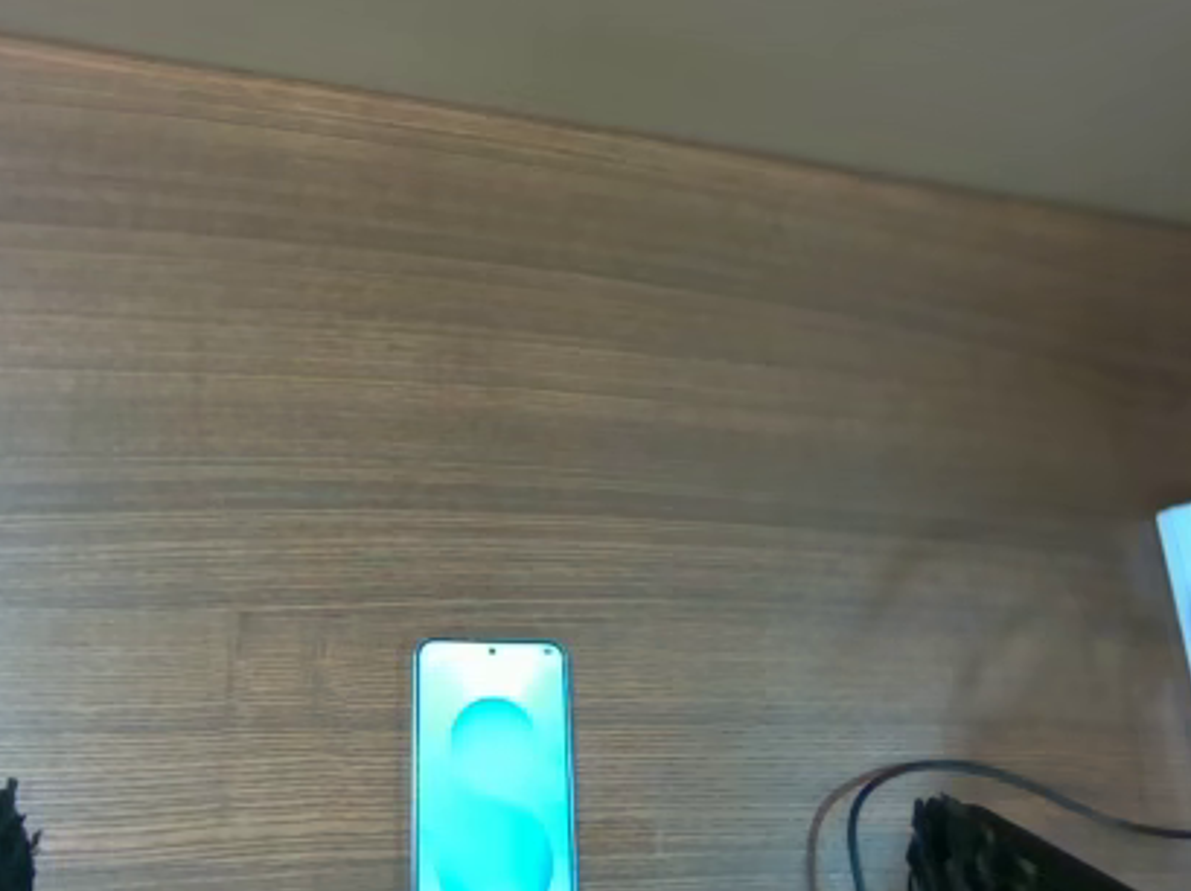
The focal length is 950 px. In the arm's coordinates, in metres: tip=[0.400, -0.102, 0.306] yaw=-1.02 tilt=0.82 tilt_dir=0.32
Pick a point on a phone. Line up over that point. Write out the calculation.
Phone: at (496, 773)
Spot straight below the gripper: (292, 836)
Offset right in the picture ≈ 0.085 m
Offset up in the picture ≈ 0.028 m
Picture right, in the arm's axes = (cos(yaw), sin(yaw)) = (cos(-1.02), sin(-1.02)) = (0.523, -0.852)
Picture up, in the arm's axes = (-sin(yaw), cos(yaw)) = (0.852, 0.523)
Move = offset right × picture right + offset up × picture up = 0.085 × (0.523, -0.852) + 0.028 × (0.852, 0.523) = (0.068, -0.058) m
New position = tip + move = (0.400, -0.102) + (0.068, -0.058) = (0.468, -0.160) m
Distance to move = √(0.068² + (-0.058)²) = 0.089 m
Lined up already (within 0.02 m)? 0.089 ≥ 0.02, so no
